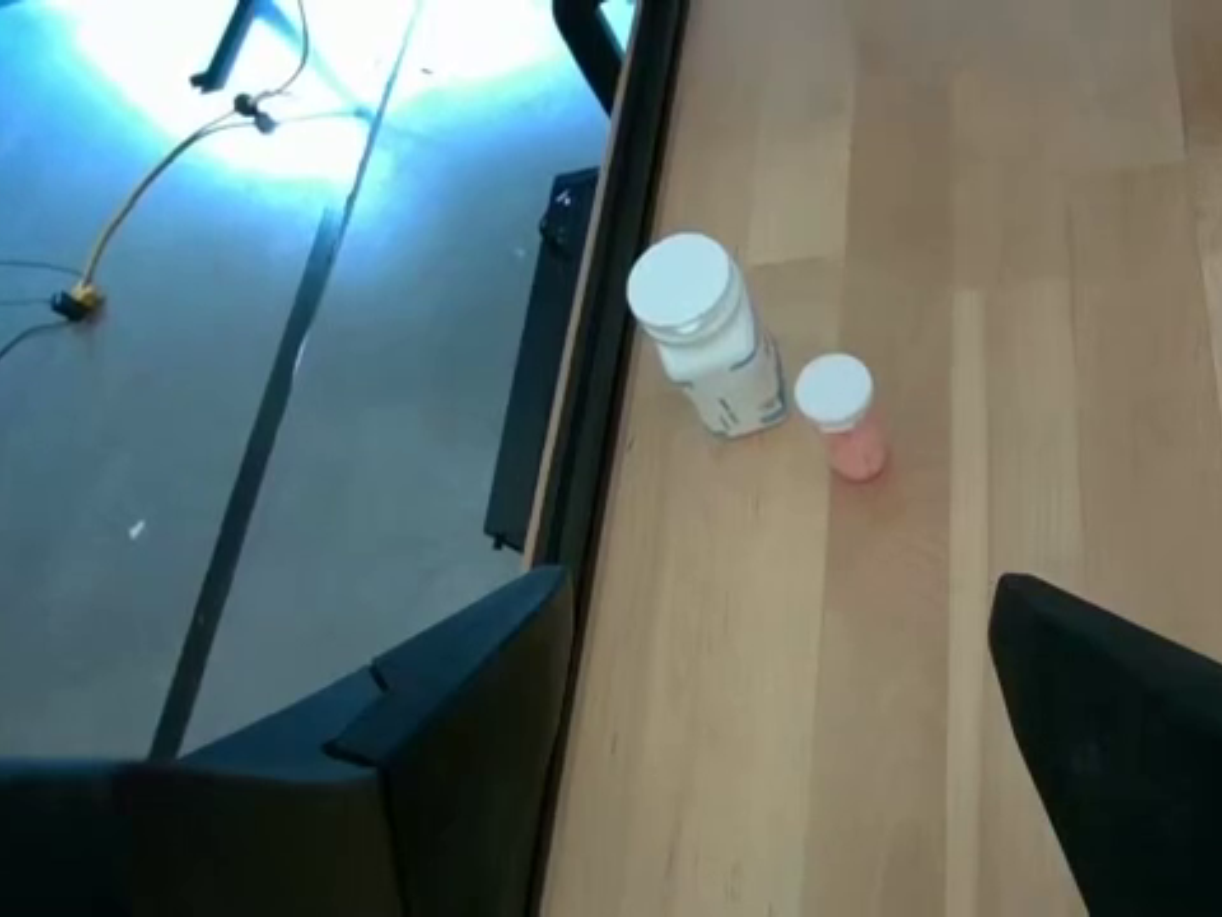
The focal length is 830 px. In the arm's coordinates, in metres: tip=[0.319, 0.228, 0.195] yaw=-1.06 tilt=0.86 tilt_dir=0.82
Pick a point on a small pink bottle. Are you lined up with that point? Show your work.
Small pink bottle: pixel (838, 416)
Going straight down, the gripper lands at: (943, 771)
Offset right in the image ≈ -0.016 m
Offset up in the image ≈ 0.107 m
Image right, in the arm's axes = (cos(yaw), sin(yaw)) = (cos(-1.06), sin(-1.06)) = (0.489, -0.872)
Image up, in the arm's axes = (-sin(yaw), cos(yaw)) = (0.872, 0.489)
Move = offset right · image right + offset up · image up = -0.016 · (0.489, -0.872) + 0.107 · (0.872, 0.489) = (0.085, 0.066) m
Goal = tip + move = (0.319, 0.228) + (0.085, 0.066) = (0.404, 0.294) m
Length of the move = √(0.085² + 0.066²) = 0.108 m
Lined up (within 0.02 m)? 0.108 ≥ 0.02, so no
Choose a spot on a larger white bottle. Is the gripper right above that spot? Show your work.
Larger white bottle: pixel (703, 332)
Going straight down, the gripper lands at: (943, 771)
Offset right in the image ≈ -0.058 m
Offset up in the image ≈ 0.140 m
Image right, in the arm's axes = (cos(yaw), sin(yaw)) = (cos(-1.06), sin(-1.06)) = (0.489, -0.872)
Image up, in the arm's axes = (-sin(yaw), cos(yaw)) = (0.872, 0.489)
Move = offset right · image right + offset up · image up = -0.058 · (0.489, -0.872) + 0.140 · (0.872, 0.489) = (0.094, 0.119) m
Goal = tip + move = (0.319, 0.228) + (0.094, 0.119) = (0.413, 0.347) m
Length of the move = √(0.094² + 0.119²) = 0.152 m
Lined up (within 0.02 m)? 0.152 ≥ 0.02, so no
